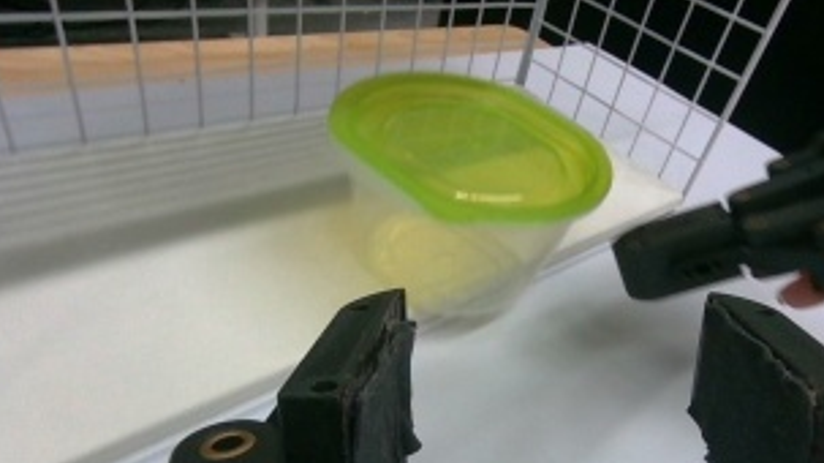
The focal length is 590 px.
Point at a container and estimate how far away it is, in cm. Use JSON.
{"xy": [482, 172], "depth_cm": 22.9}
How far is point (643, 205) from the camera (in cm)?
34.9
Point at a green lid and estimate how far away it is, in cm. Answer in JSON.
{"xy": [455, 134], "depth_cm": 23.9}
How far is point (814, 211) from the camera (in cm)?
18.0
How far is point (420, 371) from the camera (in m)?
0.235
